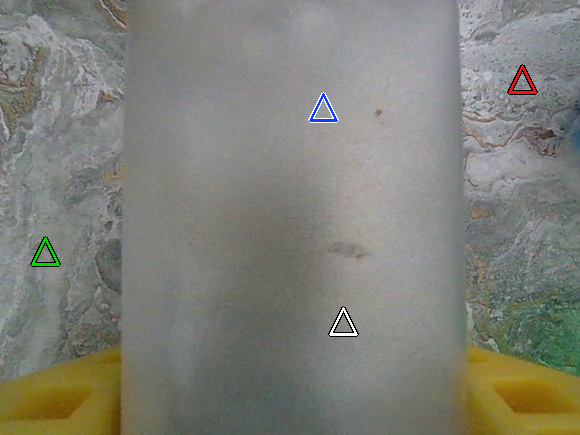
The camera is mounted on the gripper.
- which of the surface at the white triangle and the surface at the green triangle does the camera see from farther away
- the surface at the green triangle
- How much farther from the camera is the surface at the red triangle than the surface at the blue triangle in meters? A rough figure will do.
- 0.08 m
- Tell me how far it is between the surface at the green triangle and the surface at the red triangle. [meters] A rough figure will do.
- 0.16 m
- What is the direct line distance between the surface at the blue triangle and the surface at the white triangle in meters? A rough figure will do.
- 0.03 m
